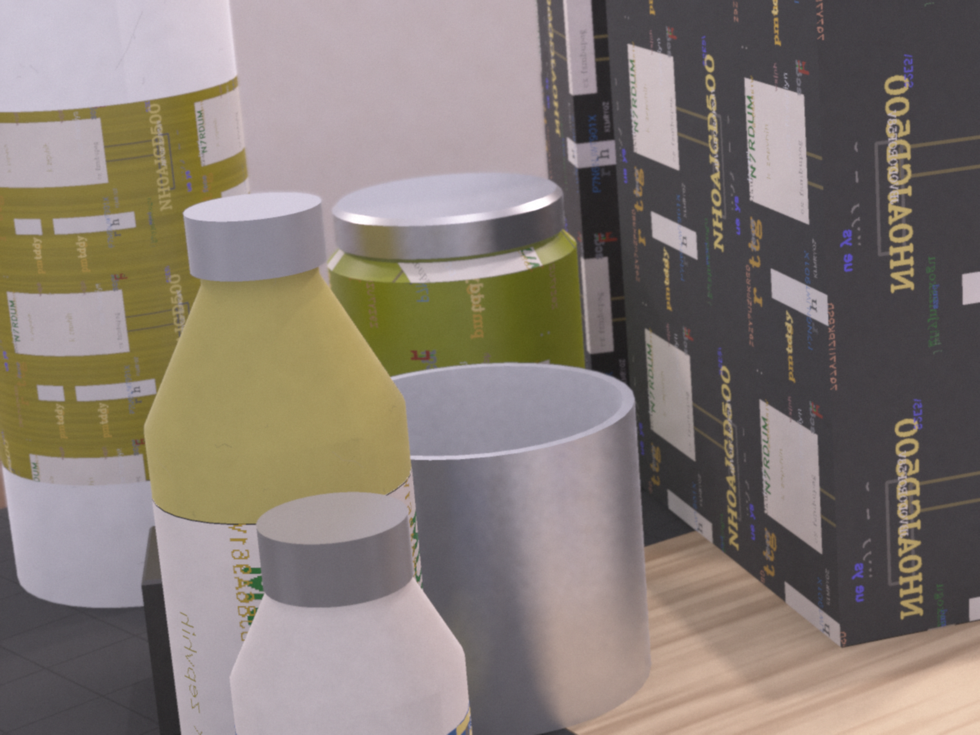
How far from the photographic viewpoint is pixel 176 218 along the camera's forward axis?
0.66 m

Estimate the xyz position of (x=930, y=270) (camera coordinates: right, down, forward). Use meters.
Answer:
(0.117, -0.026, 0.591)

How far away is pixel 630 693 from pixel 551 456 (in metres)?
0.08

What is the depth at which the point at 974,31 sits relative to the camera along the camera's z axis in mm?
578

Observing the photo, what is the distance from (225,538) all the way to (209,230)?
0.07 meters

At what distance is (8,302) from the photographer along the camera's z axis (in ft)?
2.20

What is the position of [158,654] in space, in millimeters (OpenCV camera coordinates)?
(-87, 75, 583)

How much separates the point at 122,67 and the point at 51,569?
16.0 centimetres

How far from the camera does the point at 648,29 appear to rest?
682 mm

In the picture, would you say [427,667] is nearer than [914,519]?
Yes

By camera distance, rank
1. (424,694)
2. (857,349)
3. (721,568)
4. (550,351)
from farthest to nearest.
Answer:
(550,351), (721,568), (857,349), (424,694)

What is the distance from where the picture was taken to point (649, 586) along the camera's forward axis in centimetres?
66.7

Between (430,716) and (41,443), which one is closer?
(430,716)

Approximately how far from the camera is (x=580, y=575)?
569 mm

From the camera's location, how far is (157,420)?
1.582 ft

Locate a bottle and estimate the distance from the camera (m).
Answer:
[257,427], 0.468 m

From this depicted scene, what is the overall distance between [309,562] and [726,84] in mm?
257

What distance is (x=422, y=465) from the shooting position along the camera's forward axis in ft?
1.82
